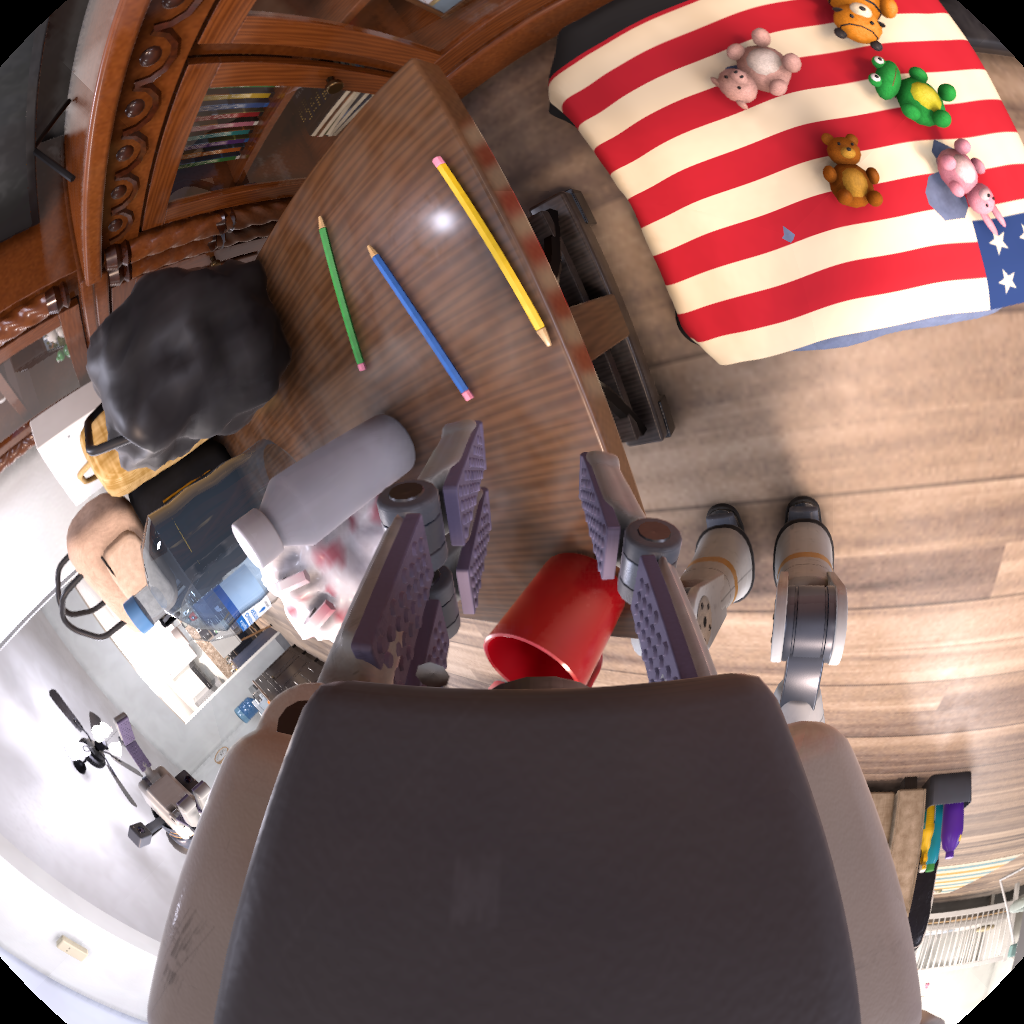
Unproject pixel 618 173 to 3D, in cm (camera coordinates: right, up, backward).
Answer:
(14.5, 46.0, -40.9)

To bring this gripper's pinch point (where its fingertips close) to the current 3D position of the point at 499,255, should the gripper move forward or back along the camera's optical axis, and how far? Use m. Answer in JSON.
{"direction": "forward", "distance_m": 0.111}

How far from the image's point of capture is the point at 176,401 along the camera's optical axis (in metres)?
0.305

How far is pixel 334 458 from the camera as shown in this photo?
0.346 meters

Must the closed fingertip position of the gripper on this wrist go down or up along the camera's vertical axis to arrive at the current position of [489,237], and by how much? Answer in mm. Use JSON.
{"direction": "up", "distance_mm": 186}

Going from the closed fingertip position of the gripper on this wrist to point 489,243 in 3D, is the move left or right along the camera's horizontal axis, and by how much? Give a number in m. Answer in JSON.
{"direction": "left", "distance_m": 0.023}

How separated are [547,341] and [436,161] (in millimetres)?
164

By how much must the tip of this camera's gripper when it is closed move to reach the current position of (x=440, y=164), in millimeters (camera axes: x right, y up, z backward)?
(-58, 246, -83)

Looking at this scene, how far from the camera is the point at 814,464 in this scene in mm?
594

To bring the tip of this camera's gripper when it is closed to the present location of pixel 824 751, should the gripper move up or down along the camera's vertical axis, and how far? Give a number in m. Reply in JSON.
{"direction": "down", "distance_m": 0.031}

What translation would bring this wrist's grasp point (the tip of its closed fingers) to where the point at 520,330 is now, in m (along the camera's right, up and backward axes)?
(-0.001, 0.129, -0.146)

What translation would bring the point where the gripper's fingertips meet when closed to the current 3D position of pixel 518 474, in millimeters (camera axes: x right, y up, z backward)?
(-1, 30, -228)

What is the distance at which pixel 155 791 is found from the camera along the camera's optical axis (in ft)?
0.892

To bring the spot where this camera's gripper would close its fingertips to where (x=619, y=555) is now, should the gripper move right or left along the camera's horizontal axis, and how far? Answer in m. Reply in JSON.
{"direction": "right", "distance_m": 0.024}

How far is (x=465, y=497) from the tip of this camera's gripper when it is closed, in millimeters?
31

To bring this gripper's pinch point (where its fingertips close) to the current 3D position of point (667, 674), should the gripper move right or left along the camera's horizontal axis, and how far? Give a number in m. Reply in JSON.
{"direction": "right", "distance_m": 0.021}

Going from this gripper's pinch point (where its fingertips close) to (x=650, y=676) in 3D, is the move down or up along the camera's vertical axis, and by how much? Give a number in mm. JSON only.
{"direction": "down", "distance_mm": 39}

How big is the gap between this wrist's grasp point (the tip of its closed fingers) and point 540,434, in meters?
0.201
